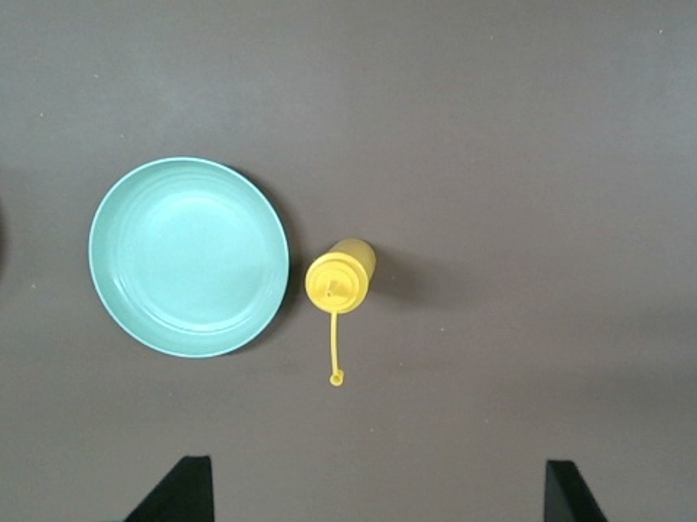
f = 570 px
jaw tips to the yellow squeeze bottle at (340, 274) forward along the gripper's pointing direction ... 26.2 centimeters
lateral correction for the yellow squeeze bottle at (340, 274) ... Left
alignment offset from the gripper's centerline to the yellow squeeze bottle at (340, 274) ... Left: 4.7 centimeters, up: 2.3 centimeters
